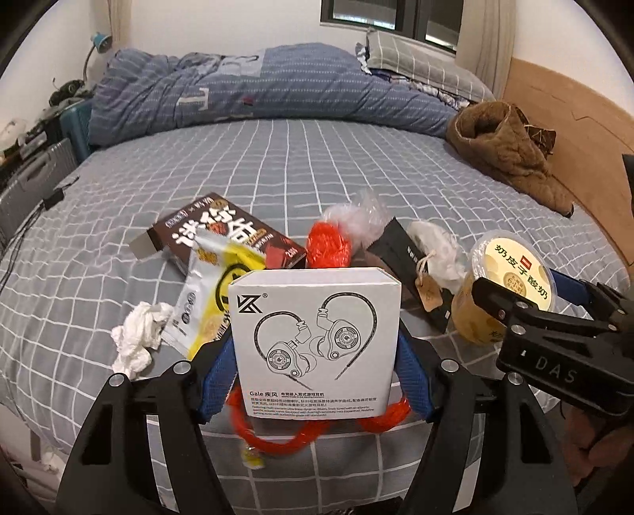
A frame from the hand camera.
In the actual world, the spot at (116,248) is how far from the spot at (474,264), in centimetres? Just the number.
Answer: 40.9
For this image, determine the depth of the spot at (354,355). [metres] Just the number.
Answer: 0.096
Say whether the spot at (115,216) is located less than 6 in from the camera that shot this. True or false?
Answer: False.
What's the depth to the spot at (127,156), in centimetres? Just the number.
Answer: 54.2
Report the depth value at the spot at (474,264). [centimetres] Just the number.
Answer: 14.2
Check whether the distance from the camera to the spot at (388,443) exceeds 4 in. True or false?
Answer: True.
